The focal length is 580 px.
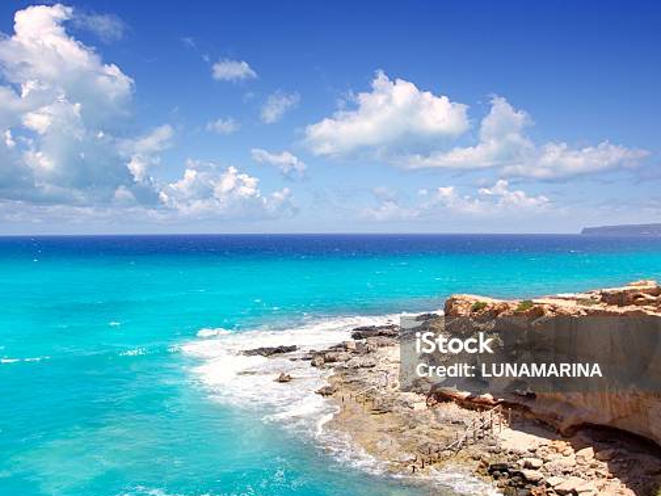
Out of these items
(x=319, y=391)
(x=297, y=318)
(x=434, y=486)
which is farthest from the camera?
(x=297, y=318)

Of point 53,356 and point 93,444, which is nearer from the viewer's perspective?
point 93,444

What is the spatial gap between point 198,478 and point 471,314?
2173 centimetres

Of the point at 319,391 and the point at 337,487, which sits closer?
the point at 337,487

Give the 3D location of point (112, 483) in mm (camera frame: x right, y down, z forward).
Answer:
(-10759, 11619, 28498)

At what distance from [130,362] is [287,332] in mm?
17583

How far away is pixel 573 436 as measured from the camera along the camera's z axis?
30.5m

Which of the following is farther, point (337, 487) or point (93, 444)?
point (93, 444)

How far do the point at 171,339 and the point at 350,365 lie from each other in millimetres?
22869

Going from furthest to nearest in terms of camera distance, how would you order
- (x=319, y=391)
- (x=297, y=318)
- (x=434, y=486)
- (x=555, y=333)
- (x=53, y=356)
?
(x=297, y=318)
(x=53, y=356)
(x=319, y=391)
(x=555, y=333)
(x=434, y=486)

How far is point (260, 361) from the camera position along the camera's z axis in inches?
2018

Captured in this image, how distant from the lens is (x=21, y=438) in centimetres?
3437

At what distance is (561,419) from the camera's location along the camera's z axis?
31666 millimetres

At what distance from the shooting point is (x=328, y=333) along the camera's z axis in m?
62.2

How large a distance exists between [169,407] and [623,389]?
2813 centimetres

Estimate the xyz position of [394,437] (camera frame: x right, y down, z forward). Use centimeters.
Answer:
(364, 1090, 3329)

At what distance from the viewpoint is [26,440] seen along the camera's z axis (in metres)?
34.2

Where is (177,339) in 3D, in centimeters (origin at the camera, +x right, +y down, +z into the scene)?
(-1619, 971, 6150)

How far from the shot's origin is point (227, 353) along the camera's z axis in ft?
179

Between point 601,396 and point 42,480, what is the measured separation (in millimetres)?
28652

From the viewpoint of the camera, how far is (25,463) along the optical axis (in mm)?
31019

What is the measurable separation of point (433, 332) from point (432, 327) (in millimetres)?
2494

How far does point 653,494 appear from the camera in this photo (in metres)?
24.1
